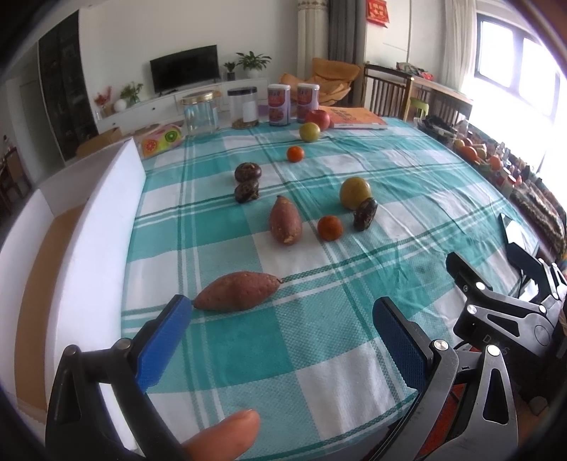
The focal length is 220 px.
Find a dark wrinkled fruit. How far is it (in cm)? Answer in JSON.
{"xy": [365, 213], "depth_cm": 26.5}
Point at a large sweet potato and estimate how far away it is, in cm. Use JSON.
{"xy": [243, 290], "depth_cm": 19.3}
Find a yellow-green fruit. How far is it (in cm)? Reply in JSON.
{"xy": [355, 189], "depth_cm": 29.0}
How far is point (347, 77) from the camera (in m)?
1.799
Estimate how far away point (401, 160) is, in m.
0.438
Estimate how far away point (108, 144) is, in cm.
180.3
